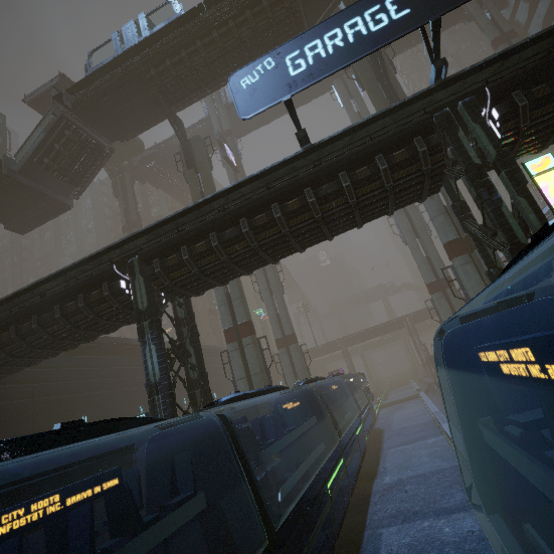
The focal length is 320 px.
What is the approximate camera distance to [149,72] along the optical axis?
24.6 meters

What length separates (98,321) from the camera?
14843 mm

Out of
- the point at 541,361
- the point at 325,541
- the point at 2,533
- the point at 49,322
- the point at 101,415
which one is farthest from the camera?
the point at 101,415

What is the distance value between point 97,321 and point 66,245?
231 ft

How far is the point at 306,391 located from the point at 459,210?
396 inches

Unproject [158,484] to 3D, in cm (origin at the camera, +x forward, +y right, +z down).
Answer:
(709, -260, 458)

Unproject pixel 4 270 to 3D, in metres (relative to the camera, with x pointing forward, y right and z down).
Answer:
(80.77, -65.13, -1.25)

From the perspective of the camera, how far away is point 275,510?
33.4 ft

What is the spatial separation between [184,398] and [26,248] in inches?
2779

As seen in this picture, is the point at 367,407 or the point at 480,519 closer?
the point at 480,519

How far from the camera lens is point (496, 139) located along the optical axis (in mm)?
10301

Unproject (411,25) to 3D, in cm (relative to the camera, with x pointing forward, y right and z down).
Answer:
(918, 384, -711)

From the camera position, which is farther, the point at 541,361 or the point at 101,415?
the point at 101,415

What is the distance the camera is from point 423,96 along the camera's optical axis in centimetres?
1036

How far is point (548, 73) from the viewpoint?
9.86m

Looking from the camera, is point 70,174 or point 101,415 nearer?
point 101,415

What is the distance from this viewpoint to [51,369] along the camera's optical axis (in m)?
22.3

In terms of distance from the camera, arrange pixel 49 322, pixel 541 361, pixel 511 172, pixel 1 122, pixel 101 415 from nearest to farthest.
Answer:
pixel 541 361 → pixel 511 172 → pixel 49 322 → pixel 101 415 → pixel 1 122

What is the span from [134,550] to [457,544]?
407 inches

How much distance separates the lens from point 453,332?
5.06 m

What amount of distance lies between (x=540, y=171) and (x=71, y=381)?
28.6 m

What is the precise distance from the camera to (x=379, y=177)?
11207 millimetres

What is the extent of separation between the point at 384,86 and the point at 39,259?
81731mm
